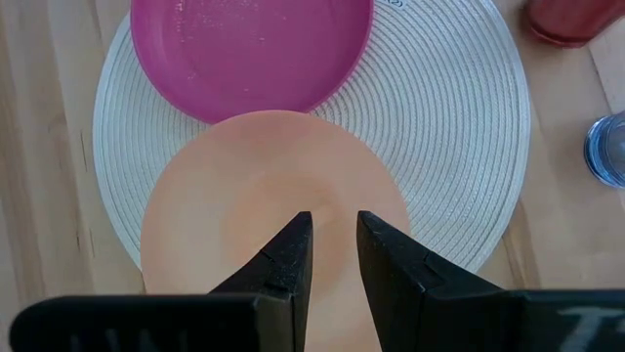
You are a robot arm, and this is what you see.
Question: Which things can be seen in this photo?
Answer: Peach dish, magenta dish, round white mat, red object, clear bluish object, black gripper

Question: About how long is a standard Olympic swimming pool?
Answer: 50 metres

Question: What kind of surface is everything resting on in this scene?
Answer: Everything rests on a light wooden surface.

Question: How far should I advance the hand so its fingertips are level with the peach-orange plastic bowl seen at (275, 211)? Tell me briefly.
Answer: 5.1 in along the approach axis.

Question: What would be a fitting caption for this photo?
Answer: Robot gripper above colorful dishes

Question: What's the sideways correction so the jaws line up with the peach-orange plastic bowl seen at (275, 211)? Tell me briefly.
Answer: 1.6 in to the left, approximately.

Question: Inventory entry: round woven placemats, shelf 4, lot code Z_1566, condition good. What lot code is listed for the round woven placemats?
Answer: The lot code listed for the placemats is Z_1566.

